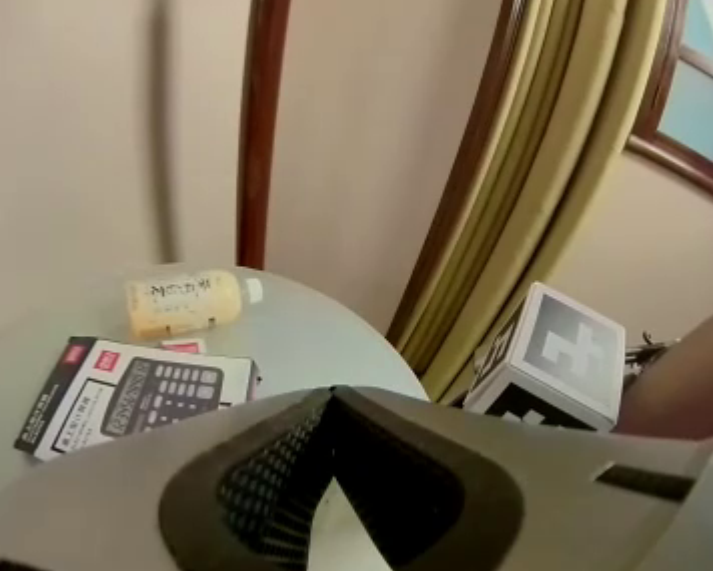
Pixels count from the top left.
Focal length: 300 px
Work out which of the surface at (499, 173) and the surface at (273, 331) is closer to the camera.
the surface at (273, 331)
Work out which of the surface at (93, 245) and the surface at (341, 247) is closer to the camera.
the surface at (93, 245)
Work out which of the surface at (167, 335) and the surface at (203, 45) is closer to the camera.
the surface at (167, 335)
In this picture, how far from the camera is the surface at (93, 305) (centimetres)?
29.2 centimeters
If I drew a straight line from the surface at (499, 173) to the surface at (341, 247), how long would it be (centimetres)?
47.3 centimeters
